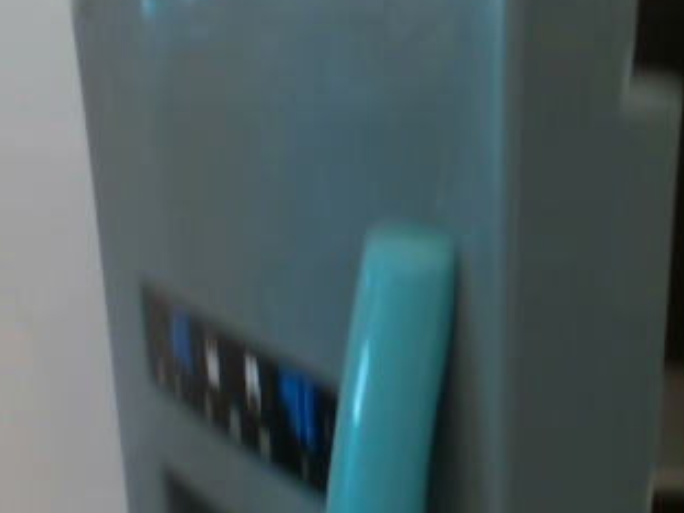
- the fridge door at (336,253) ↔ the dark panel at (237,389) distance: 65 millimetres
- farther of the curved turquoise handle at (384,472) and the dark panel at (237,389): the dark panel
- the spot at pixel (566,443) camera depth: 271 millimetres
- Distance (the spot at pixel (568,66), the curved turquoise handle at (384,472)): 85 millimetres
